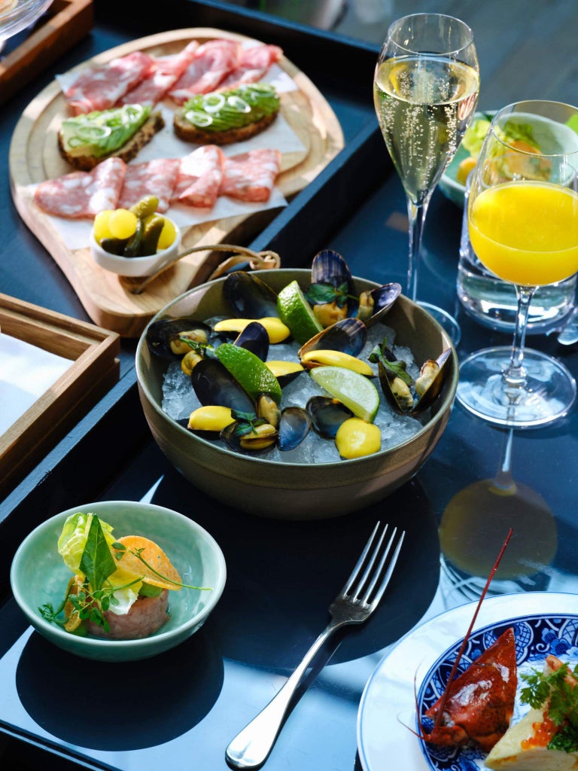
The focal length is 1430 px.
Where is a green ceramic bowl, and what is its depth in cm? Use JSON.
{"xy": [288, 476], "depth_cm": 80.6}
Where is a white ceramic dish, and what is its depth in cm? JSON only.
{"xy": [126, 519], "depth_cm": 82.2}
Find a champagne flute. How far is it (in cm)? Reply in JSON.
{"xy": [424, 115], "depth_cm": 93.5}
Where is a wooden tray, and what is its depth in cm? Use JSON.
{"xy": [233, 229], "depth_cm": 116.1}
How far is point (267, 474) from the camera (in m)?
0.807
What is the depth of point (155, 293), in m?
1.077
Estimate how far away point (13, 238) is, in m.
1.146
